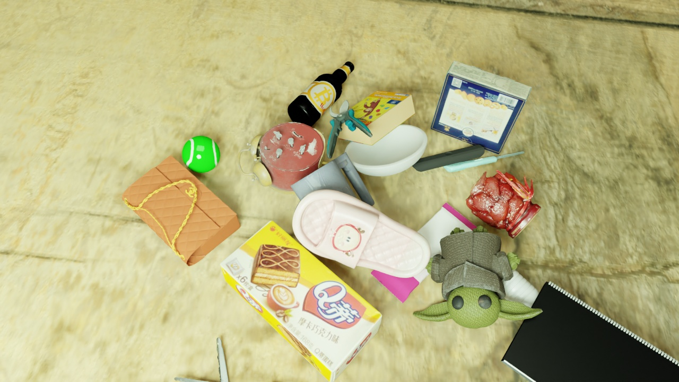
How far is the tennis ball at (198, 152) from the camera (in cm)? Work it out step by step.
Endpoints: (181, 154), (220, 154)
True span ≈ 6.8 cm
Span in pixels = 220 − 181 = 39 px
Focal length ≈ 490 px
Depth = focal length × true span / span in pixels = 490 × 6.8 / 39 = 85.4 cm
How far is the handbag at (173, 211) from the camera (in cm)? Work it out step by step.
Endpoints: (145, 174), (217, 246)
True span ≈ 16.8 cm
Span in pixels = √((217 − 145)² + (246 − 174)²) = 102 px
Depth = focal length × true span / span in pixels = 490 × 16.8 / 102 = 80.7 cm
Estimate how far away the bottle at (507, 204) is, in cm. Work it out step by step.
Endpoints: (475, 182), (534, 216)
True span ≈ 11.3 cm
Span in pixels = √((534 − 475)² + (216 − 182)²) = 68 px
Depth = focal length × true span / span in pixels = 490 × 11.3 / 68 = 81.4 cm
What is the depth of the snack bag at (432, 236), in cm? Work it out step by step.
Endpoints: (458, 211), (386, 287)
True span ≈ 17.4 cm
Span in pixels = √((458 − 386)² + (287 − 211)²) = 105 px
Depth = focal length × true span / span in pixels = 490 × 17.4 / 105 = 81.2 cm
